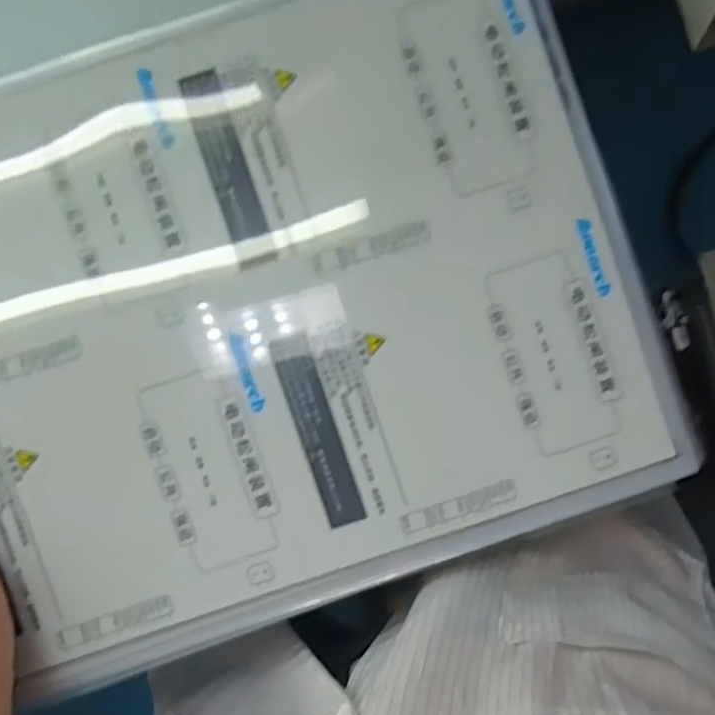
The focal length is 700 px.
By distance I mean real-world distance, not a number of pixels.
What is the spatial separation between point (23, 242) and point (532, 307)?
0.250 metres

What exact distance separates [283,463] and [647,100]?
0.837m

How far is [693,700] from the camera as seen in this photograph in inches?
11.79

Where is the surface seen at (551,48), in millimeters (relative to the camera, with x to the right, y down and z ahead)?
(100, -149, 379)

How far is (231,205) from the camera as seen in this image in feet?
1.243

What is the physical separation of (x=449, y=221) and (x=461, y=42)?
88mm

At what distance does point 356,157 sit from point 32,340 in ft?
0.598

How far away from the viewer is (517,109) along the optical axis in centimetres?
37.3

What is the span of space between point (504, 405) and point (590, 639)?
12.7cm

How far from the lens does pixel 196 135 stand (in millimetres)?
390

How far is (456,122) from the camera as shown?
0.375m

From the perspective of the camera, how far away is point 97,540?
0.357 meters

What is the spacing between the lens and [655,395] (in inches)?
13.29

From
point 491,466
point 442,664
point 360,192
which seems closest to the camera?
point 442,664

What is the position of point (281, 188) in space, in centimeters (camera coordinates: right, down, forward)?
(-3.4, -7.8, 37.8)

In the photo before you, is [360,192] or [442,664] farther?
[360,192]

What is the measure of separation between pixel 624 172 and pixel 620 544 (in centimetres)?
72.8

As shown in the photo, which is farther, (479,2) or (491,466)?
(479,2)

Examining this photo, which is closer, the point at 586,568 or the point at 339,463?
the point at 339,463

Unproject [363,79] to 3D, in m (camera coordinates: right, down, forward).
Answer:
(0.007, -0.131, 0.384)

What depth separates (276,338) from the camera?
1.189 feet

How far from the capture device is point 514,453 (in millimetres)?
339

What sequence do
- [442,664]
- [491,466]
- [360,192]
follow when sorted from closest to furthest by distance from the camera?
1. [442,664]
2. [491,466]
3. [360,192]
